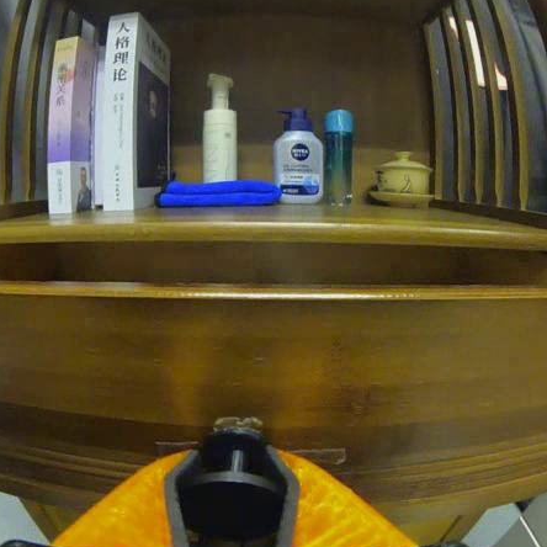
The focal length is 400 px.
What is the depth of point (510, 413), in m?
0.15
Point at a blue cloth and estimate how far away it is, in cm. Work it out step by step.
Pixel: (235, 194)
Edges: (158, 194), (280, 192)
Size in the image = √((280 - 158)² + (194 - 192)²) = 122 px
Actual size ≈ 13.8 cm
Depth = focal length · actual size / size in the image = 400 · 13.8 / 122 = 45.2 cm
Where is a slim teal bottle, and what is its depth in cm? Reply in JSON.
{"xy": [339, 120], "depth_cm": 46.2}
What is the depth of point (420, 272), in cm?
37.5
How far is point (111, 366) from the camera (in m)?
0.15
